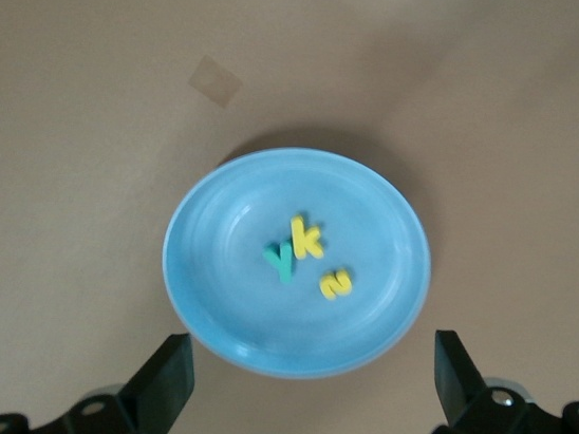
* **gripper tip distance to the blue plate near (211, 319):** 19.1 cm
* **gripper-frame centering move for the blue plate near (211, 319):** left by 9.3 cm; down by 5.9 cm
